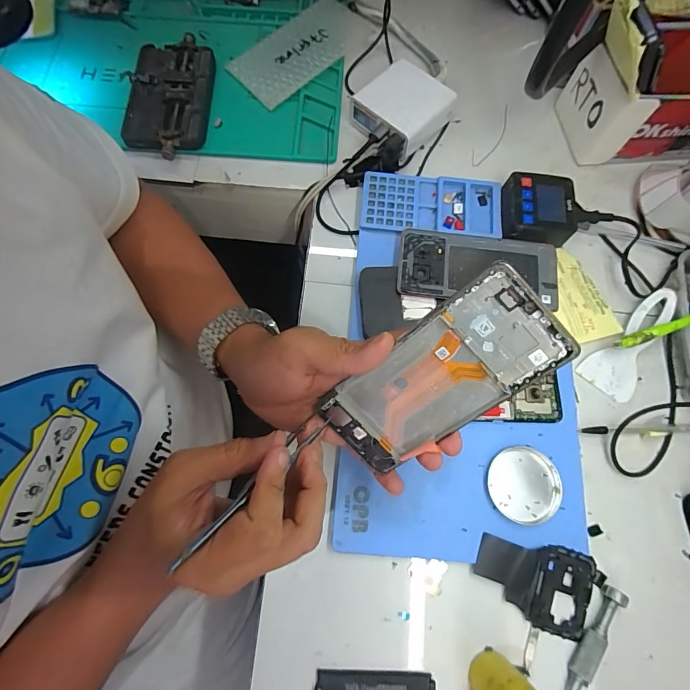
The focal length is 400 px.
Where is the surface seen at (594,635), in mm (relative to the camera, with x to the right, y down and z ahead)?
(200, 233, 322)

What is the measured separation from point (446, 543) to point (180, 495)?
22.5 cm

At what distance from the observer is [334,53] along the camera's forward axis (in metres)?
0.496

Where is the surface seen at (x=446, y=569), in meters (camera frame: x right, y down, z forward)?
(0.087, 0.192, 0.344)

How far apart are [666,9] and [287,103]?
431mm

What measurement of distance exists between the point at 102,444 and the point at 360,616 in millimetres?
248

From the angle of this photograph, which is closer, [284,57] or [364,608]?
[364,608]

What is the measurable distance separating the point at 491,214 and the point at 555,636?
1.305ft

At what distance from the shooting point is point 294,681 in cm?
31.4

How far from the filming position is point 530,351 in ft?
0.800

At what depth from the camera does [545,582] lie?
337mm

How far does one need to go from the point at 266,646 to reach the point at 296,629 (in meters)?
0.026

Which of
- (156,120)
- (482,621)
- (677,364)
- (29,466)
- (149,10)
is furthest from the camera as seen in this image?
(149,10)

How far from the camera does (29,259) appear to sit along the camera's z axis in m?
0.235

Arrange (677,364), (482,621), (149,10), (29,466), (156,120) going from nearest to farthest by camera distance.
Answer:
(29,466), (482,621), (677,364), (156,120), (149,10)

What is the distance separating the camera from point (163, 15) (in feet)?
1.755

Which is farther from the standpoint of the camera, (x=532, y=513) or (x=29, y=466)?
(x=532, y=513)

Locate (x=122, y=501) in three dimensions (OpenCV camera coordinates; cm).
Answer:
(-18.0, 12.7, 32.4)

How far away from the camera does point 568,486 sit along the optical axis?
36.7 cm

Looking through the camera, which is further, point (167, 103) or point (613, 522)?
point (167, 103)

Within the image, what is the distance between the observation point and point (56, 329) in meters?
0.245

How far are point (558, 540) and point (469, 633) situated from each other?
0.108 metres

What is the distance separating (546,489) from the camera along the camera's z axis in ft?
1.171
